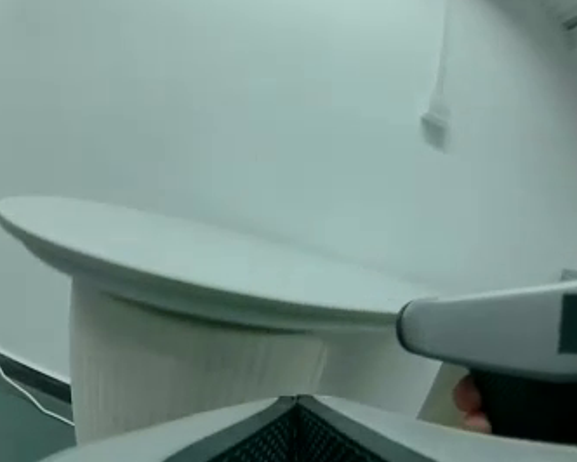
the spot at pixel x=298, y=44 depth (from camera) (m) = 0.76
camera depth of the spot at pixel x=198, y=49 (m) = 0.73
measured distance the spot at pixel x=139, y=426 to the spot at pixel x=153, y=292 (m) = 0.17
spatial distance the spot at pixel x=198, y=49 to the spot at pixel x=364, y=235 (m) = 0.77
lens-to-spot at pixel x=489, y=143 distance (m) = 0.85
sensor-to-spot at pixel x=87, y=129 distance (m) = 0.70
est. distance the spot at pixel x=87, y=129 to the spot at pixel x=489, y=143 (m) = 1.39
